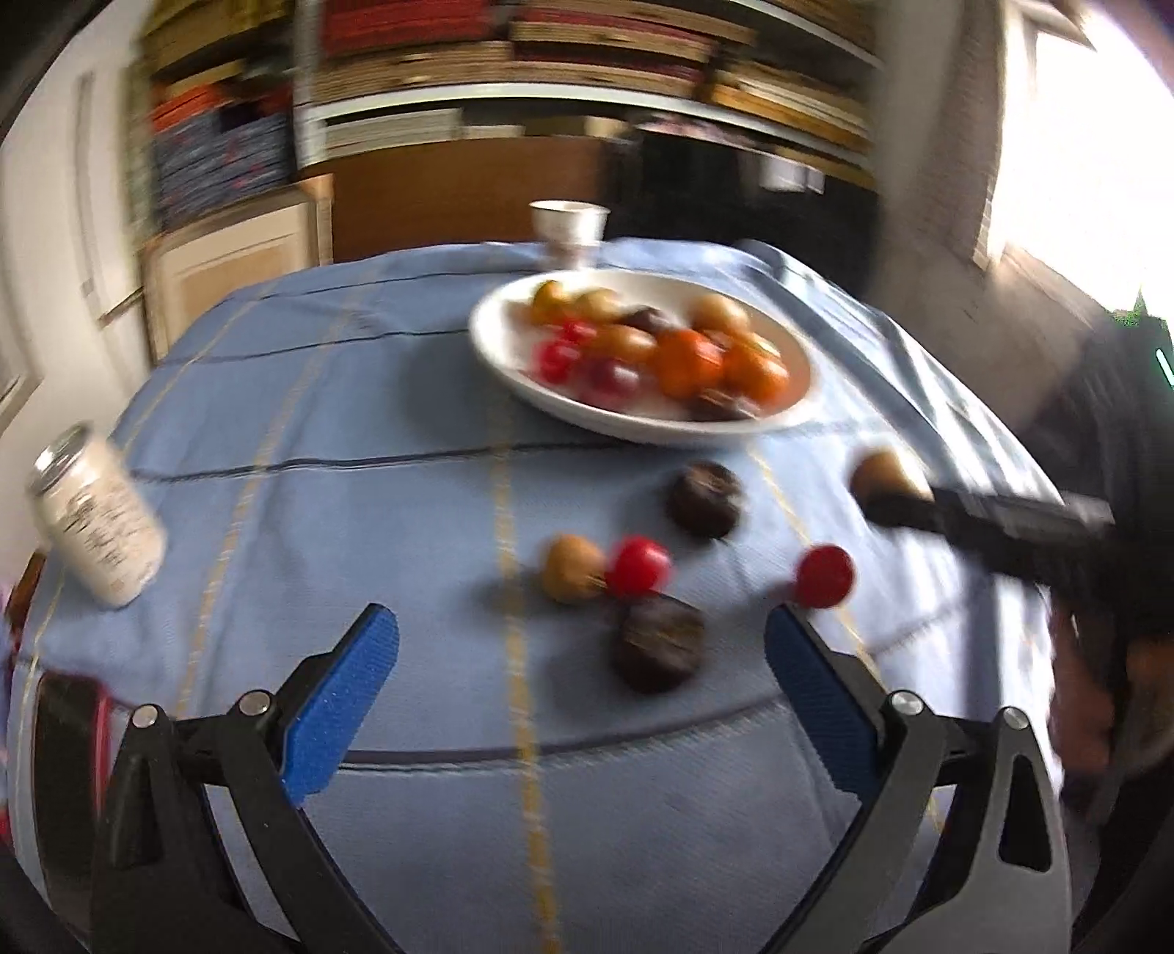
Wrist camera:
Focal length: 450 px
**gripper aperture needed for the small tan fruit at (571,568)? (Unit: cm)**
2.6 cm

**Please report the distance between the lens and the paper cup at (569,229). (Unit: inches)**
17.2 in

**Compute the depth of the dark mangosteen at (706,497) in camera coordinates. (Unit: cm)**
21.4 cm

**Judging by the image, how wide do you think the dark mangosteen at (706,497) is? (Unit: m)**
0.040 m

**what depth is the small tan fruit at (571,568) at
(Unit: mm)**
178 mm

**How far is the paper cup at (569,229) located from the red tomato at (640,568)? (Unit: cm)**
40.5 cm

